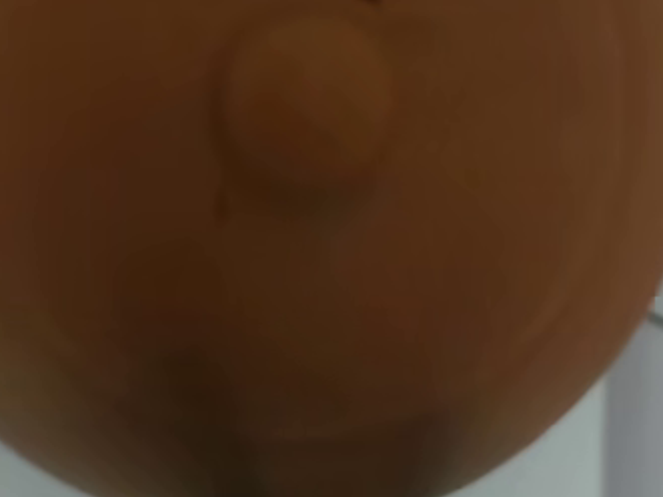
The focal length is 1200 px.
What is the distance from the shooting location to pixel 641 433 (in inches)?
15.15

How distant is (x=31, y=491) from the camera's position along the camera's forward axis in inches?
9.97

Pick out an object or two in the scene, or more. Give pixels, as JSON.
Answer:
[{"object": "brown teapot", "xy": [273, 147]}]

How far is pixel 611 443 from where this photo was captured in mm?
384

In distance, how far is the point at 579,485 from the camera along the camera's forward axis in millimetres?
379

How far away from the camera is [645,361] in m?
0.376
